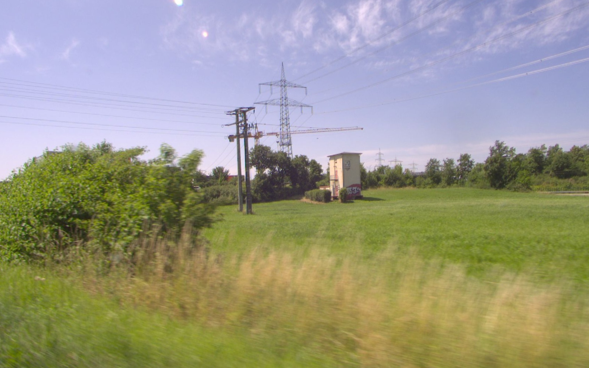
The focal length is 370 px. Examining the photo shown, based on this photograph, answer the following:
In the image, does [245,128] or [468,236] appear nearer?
[468,236]

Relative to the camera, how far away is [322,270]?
42.0 ft

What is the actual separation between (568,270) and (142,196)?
1257 centimetres

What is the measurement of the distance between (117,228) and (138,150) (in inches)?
153

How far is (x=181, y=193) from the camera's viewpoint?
24.5 ft

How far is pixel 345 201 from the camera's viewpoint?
79.7 metres

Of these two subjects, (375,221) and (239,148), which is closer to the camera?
(375,221)

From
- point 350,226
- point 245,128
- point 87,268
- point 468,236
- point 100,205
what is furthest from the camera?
point 245,128

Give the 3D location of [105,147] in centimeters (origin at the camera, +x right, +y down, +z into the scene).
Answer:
(-683, -128, 1342)

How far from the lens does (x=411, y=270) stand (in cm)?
1242

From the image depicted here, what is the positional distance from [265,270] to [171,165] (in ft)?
24.9

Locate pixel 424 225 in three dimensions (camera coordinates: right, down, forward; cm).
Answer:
(915, 285, 2558)

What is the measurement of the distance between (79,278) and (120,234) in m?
1.13

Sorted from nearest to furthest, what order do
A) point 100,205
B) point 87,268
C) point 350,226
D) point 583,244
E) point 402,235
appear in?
point 87,268
point 100,205
point 583,244
point 402,235
point 350,226

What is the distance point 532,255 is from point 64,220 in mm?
16552

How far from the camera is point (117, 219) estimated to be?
313 inches

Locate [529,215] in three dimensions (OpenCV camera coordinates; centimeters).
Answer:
(1923, 251, 2949)

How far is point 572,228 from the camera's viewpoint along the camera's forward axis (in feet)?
72.1

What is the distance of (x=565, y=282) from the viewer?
34.0ft

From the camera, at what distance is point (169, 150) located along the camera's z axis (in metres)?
7.39

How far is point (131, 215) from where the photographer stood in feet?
24.2

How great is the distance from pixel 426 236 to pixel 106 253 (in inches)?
631

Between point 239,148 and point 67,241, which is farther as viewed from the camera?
point 239,148
